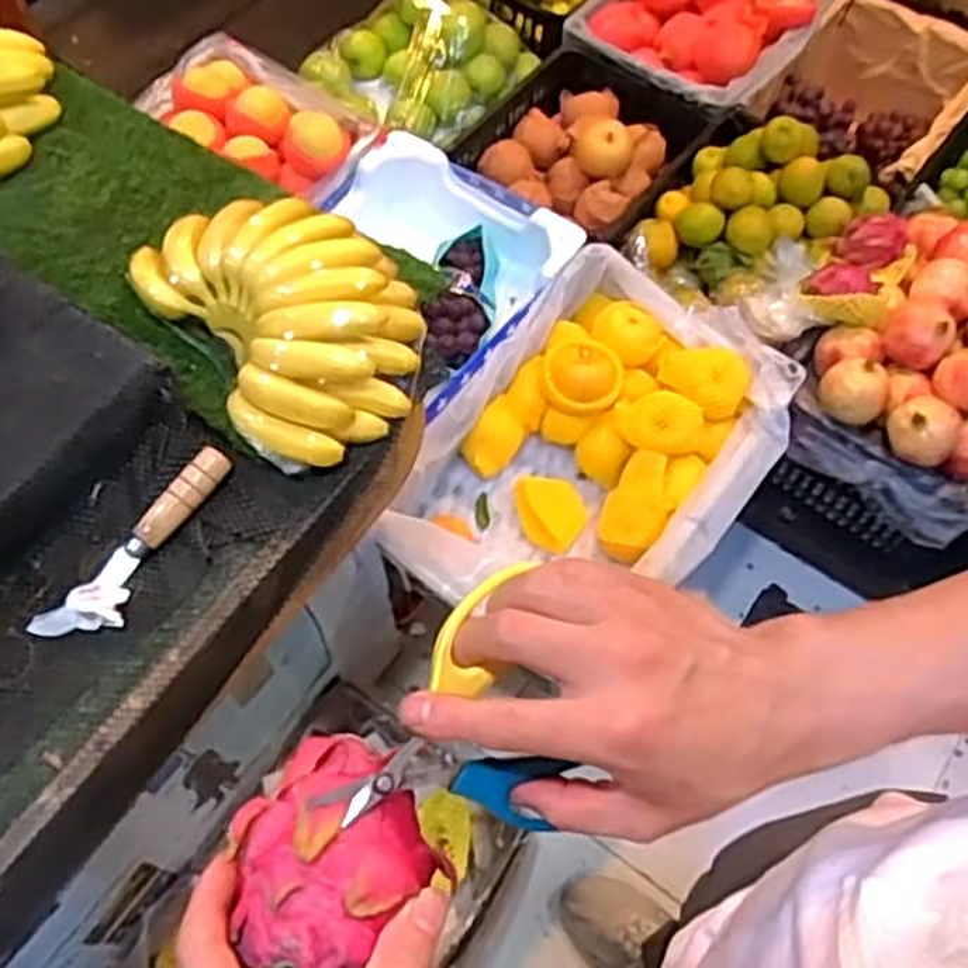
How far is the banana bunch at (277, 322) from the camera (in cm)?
74.6
